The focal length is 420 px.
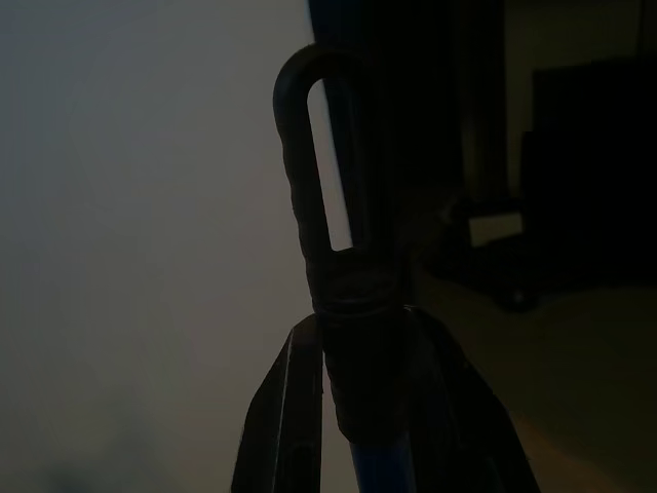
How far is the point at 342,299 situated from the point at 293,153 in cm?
3.2

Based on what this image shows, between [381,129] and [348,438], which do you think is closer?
[381,129]

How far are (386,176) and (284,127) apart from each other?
0.071 ft

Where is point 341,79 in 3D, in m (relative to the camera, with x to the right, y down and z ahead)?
(0.002, -0.029, 0.076)

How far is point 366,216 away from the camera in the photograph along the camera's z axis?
8.6 cm

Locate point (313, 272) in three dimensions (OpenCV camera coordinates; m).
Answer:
(-0.003, 0.007, 0.091)

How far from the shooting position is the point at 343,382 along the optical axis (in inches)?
3.88

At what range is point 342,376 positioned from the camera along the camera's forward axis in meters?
0.098

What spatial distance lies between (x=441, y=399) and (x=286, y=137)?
5.6cm

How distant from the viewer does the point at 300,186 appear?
0.269 feet

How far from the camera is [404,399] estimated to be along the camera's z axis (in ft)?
0.321

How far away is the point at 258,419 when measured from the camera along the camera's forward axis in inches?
2.95

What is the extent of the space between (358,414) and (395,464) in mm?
21

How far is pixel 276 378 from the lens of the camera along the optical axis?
0.268 feet

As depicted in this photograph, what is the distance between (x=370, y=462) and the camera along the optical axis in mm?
110

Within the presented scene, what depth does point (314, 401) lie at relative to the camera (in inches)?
3.04

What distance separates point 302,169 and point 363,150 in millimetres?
12

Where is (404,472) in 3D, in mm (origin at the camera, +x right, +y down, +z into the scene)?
(20, 63, 112)

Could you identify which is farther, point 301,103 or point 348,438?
point 348,438
